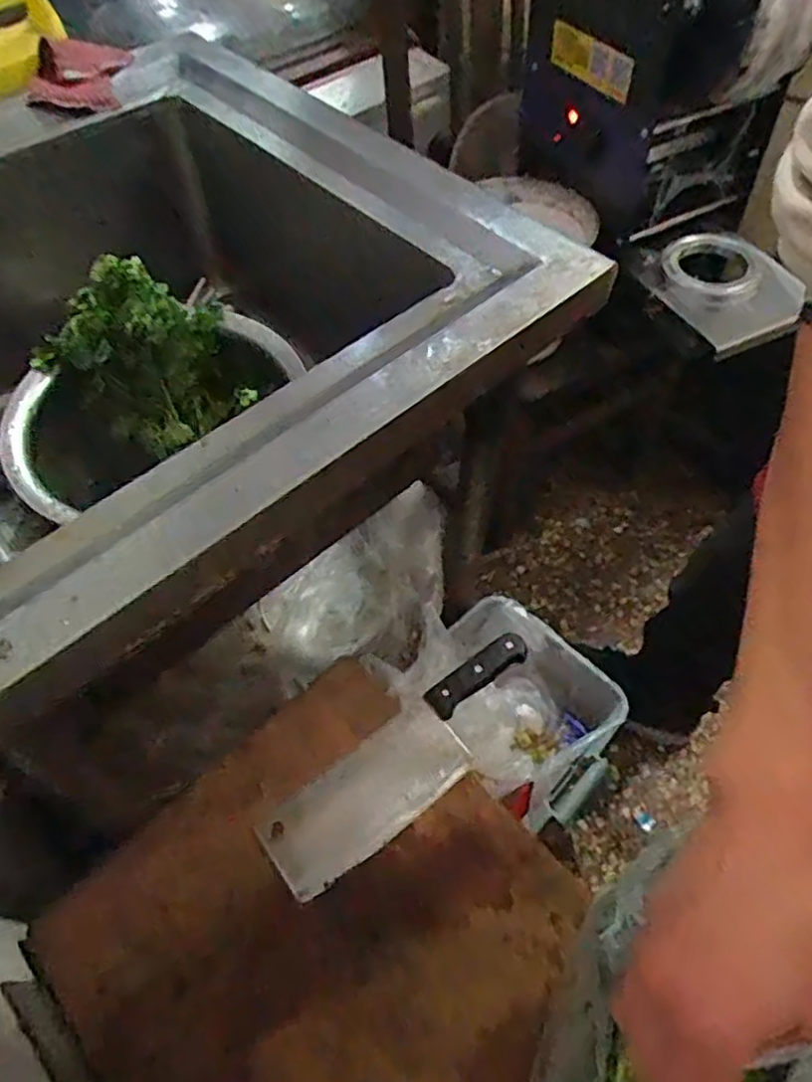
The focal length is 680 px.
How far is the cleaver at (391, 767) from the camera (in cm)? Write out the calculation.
Endpoints: (277, 871), (526, 653)
Actual span ≈ 30.3 cm
Span in pixels = √((526 − 277)² + (871 − 653)²) = 331 px
Distance = focal length × actual span / span in pixels = 680 × 30.3 / 331 = 62.2 cm
